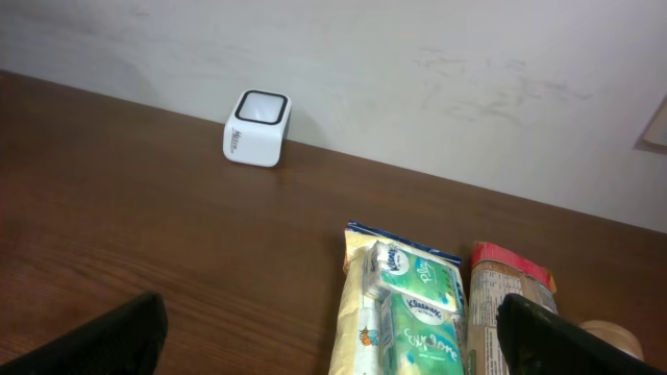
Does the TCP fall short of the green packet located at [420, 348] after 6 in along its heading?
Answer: No
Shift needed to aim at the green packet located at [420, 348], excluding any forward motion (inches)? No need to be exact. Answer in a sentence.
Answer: Slide 2 in right and 5 in down.
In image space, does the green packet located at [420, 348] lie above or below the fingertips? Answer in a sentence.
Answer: In the shot, the green packet located at [420, 348] is below the fingertips.
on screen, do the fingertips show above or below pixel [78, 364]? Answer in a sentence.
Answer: The fingertips appear above pixel [78, 364] in the photo.
